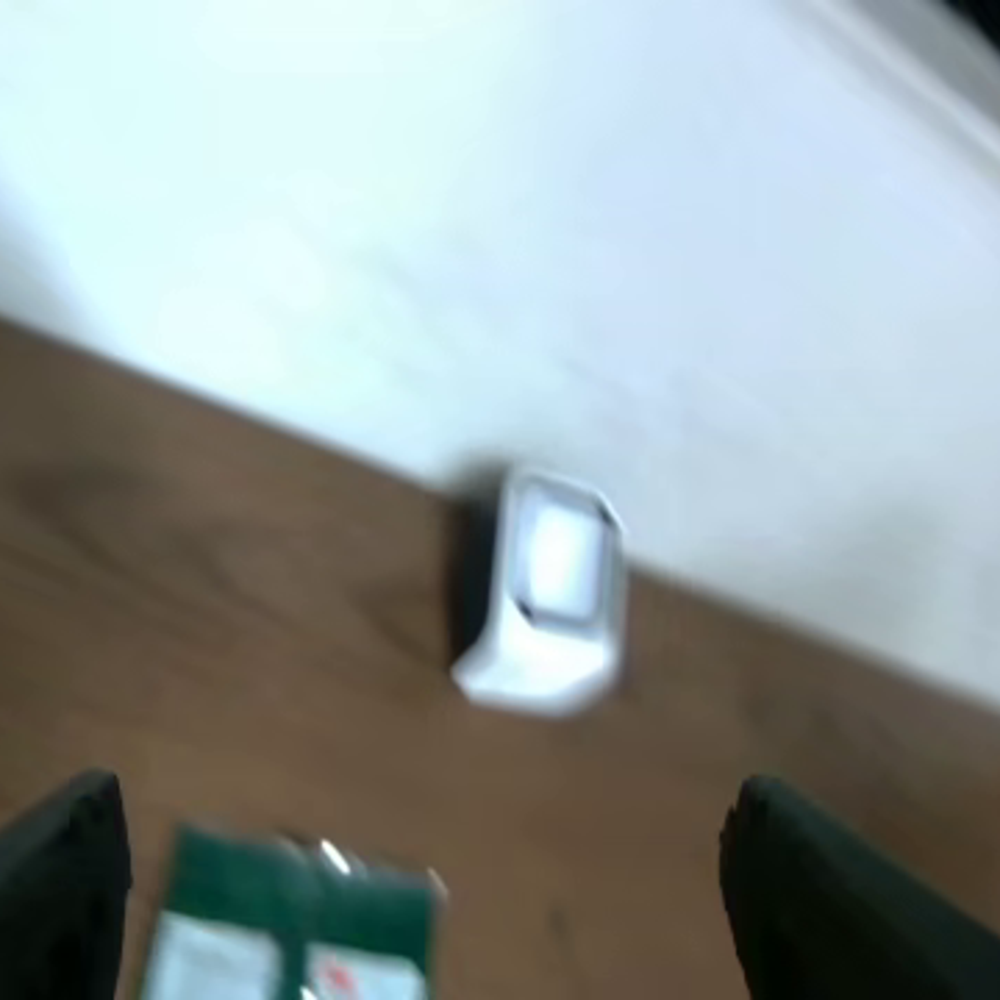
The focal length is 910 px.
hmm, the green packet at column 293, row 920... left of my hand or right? Left.
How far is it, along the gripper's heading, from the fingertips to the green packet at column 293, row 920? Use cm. 22.2 centimetres.
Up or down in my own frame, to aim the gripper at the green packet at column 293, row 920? Down.
